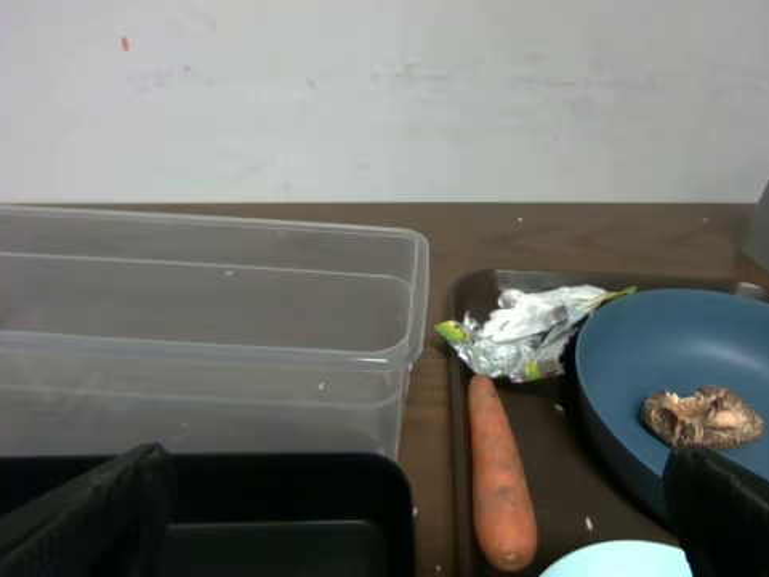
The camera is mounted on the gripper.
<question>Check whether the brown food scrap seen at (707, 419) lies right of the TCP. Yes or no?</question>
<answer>yes</answer>
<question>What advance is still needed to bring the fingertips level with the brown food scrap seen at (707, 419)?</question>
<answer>0.165 m</answer>
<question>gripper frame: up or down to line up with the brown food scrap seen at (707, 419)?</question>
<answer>down</answer>
